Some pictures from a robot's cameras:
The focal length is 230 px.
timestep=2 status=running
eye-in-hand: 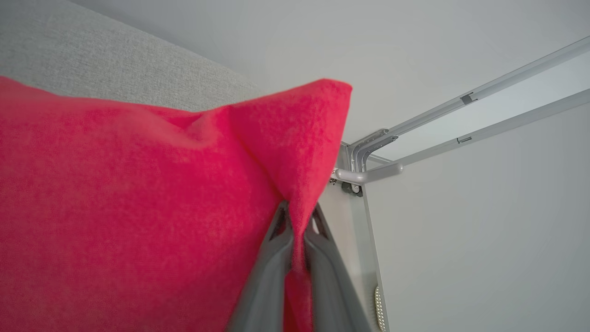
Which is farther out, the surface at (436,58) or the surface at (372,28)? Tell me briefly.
the surface at (436,58)

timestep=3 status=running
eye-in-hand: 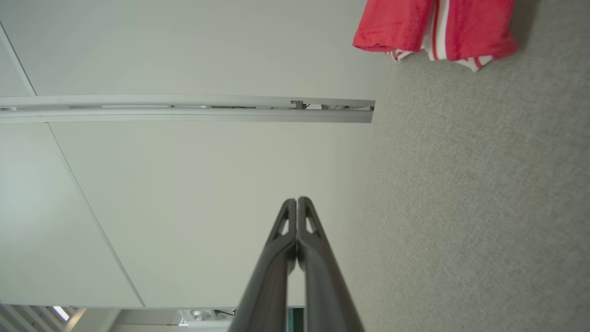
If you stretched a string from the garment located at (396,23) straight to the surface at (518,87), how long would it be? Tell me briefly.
My estimate is 0.107 m.

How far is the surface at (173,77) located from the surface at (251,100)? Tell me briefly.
I'd say 0.223 m.

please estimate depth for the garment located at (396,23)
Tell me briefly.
Maybe 0.189 m.

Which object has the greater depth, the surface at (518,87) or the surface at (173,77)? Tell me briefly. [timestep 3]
The surface at (173,77) sits farther back.

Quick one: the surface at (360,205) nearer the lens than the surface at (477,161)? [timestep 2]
No

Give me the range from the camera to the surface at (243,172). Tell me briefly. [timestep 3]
0.773 m, roughly.

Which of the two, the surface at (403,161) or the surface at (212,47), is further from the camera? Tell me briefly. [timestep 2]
The surface at (403,161) is more distant.

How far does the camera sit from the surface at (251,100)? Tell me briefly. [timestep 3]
Looks like 0.663 m.

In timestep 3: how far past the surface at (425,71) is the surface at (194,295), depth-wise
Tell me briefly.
Around 0.846 m deeper.

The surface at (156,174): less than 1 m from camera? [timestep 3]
Yes

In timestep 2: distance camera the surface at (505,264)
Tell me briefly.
Maybe 0.521 m.

